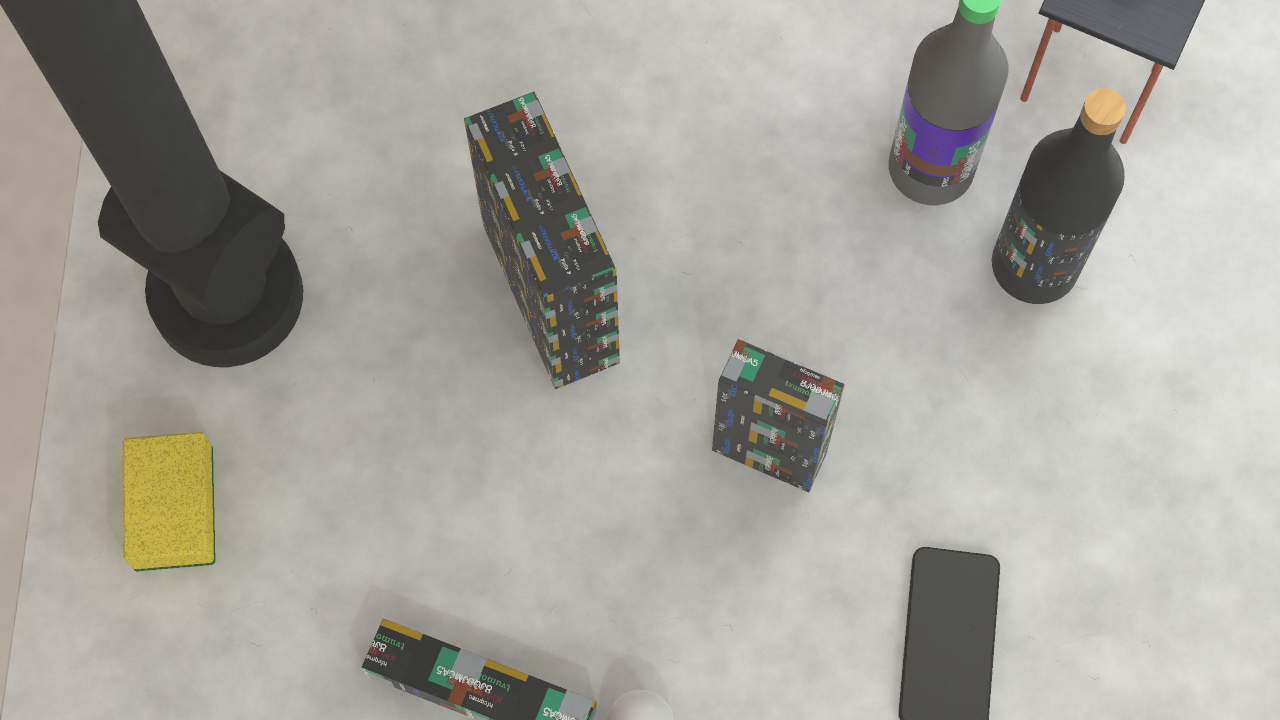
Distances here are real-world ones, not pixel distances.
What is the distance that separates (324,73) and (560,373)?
36.8cm

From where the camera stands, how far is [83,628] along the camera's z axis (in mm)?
1760

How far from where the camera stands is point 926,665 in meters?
1.739

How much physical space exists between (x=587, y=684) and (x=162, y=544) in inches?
14.18

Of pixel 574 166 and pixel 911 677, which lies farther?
pixel 574 166

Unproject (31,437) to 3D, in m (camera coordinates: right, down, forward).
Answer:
(-0.790, 0.101, 2.812)

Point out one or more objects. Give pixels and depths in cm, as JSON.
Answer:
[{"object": "bottle", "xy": [949, 106], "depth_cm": 170.8}]

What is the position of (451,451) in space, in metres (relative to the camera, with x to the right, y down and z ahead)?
(-0.158, 0.076, 1.810)

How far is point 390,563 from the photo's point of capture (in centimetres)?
177.7

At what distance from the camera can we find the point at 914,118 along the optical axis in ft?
5.781

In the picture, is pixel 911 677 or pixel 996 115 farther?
pixel 996 115

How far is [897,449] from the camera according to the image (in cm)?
180.9

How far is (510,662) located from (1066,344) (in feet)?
1.775

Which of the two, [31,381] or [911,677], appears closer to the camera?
[911,677]

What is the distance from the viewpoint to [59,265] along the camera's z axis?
2894 millimetres

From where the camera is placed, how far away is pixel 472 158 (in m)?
1.737

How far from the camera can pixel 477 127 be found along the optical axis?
167.6 cm

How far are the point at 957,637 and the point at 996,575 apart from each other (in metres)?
0.062
